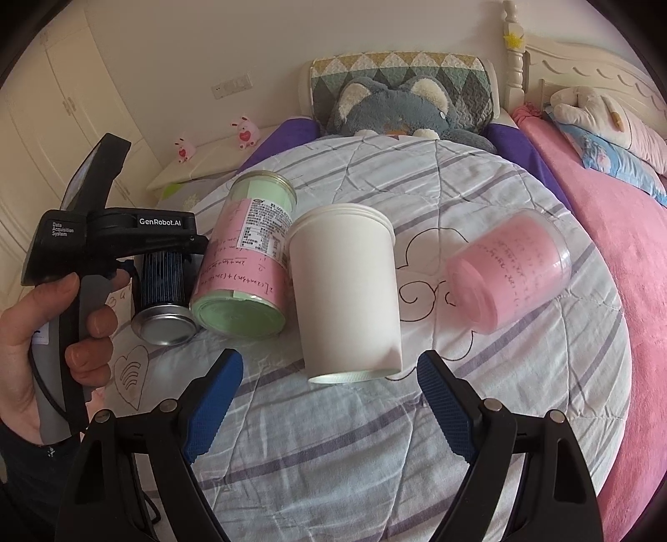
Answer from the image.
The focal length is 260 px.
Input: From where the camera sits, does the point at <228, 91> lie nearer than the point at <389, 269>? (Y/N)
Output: N.
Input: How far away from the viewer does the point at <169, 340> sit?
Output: The camera is 189 mm from the point at <169, 340>.
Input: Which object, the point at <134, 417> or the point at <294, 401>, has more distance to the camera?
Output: The point at <294, 401>, by depth.
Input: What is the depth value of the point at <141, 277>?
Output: The camera is 169 mm from the point at <141, 277>.
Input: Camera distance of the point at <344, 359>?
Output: Somewhere near 117 mm.
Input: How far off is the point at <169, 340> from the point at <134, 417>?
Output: Looks like 147 mm.
